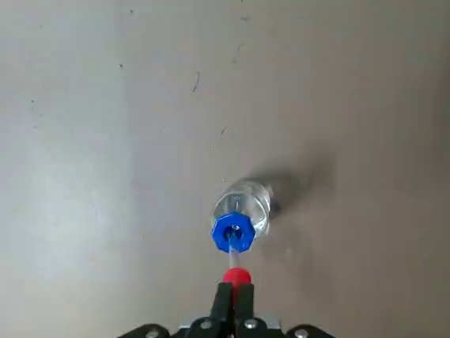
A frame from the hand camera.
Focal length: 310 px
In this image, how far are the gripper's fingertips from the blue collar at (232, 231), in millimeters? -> 108
